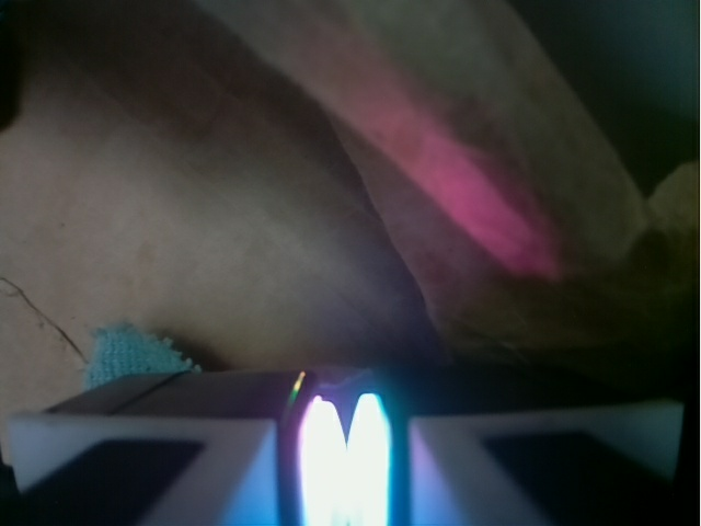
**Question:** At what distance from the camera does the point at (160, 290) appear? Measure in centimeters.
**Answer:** 9.8

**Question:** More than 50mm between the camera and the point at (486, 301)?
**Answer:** Yep

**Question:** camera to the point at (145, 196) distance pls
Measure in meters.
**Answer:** 0.096

